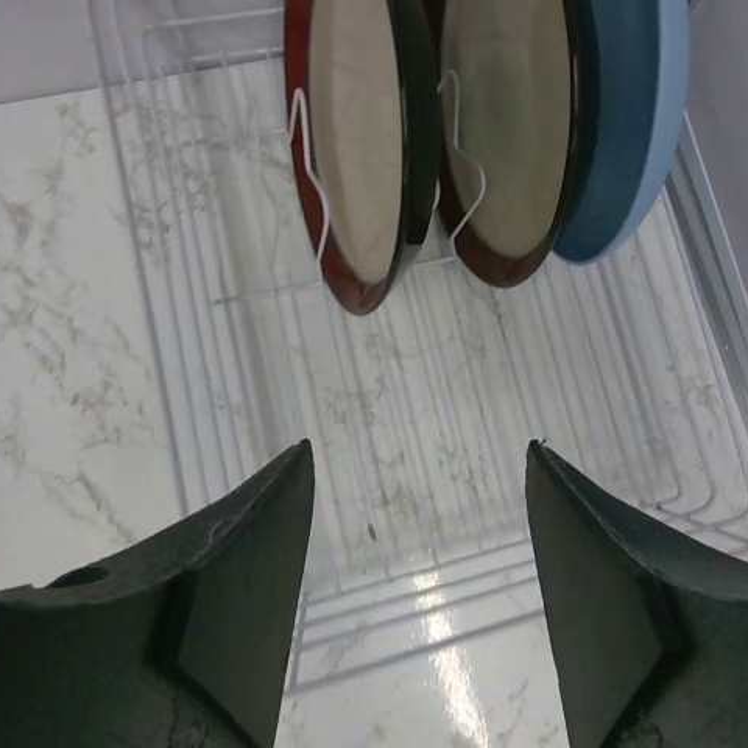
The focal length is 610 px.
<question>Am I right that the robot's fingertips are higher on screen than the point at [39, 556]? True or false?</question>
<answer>True.</answer>
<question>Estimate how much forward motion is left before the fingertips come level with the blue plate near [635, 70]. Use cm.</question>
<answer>About 19.3 cm, forward only.</answer>
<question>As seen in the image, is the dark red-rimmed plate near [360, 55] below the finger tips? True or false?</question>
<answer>False.</answer>
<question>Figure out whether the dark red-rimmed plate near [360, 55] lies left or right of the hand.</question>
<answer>I'd say left.</answer>
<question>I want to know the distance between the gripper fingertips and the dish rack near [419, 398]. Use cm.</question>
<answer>Roughly 26.3 cm.</answer>
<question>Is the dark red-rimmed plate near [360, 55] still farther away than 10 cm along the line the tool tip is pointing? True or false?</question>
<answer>true</answer>
